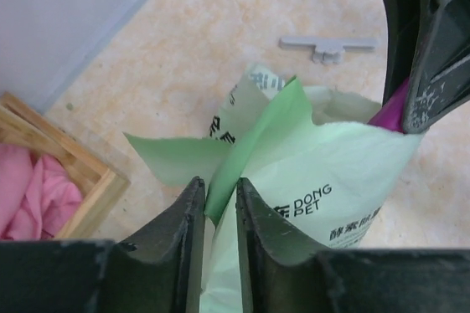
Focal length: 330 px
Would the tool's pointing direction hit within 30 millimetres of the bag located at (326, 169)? no
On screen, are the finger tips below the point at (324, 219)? No.
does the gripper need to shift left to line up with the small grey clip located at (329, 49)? no
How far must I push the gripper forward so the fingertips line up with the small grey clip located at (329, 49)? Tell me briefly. Approximately 364 millimetres.
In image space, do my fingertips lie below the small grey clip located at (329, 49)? Yes.
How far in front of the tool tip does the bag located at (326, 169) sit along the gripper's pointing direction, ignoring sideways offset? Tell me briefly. Still 36 millimetres.
